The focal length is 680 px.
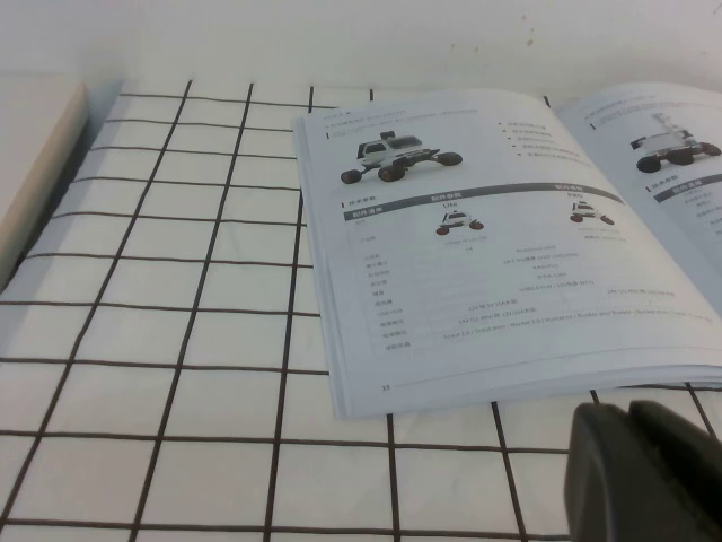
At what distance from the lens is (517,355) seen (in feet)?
1.05

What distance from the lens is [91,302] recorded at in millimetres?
341

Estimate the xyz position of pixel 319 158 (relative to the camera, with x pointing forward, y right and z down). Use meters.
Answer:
(0.455, -0.025, -0.081)

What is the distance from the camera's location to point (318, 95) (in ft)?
1.74

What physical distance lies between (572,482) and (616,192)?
0.36 meters

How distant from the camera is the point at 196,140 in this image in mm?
467

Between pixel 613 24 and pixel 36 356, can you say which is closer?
pixel 36 356

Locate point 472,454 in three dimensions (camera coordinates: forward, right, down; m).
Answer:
(0.285, 0.048, 0.073)

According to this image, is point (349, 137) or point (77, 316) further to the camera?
point (349, 137)

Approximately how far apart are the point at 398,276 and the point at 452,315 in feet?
0.13

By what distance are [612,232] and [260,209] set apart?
0.21m

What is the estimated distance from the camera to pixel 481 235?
1.241 feet

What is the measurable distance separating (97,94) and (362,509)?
1.355 feet

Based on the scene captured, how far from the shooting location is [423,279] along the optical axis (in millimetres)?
353

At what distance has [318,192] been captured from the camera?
0.42 metres

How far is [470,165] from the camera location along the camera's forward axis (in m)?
0.44

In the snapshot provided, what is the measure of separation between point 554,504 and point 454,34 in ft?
1.23

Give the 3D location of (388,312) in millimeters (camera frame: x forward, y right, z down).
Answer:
(337, 15, 16)

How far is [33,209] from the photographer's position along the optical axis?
417 millimetres

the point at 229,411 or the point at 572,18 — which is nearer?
the point at 229,411

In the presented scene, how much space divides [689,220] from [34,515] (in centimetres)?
37.7
